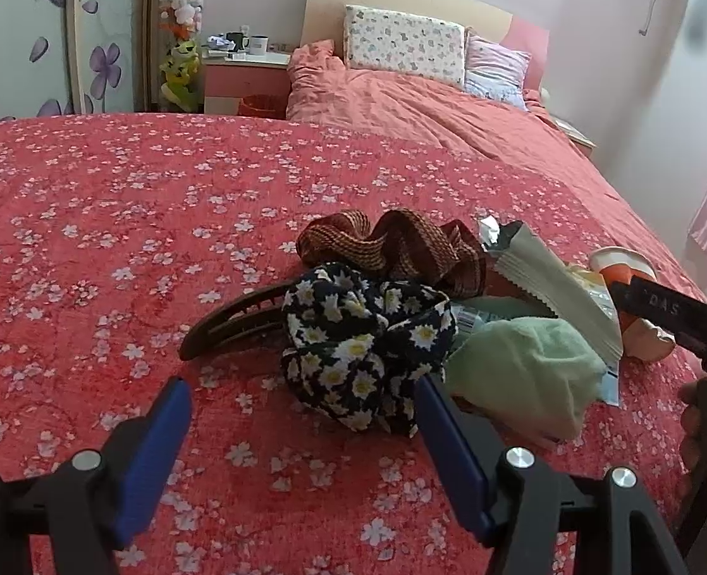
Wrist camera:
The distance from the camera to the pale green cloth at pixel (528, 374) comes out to 0.146m.
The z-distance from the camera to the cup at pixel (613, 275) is 0.253m.
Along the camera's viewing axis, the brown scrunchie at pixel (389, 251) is 0.165m out.
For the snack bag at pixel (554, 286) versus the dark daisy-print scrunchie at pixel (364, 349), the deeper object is the snack bag.
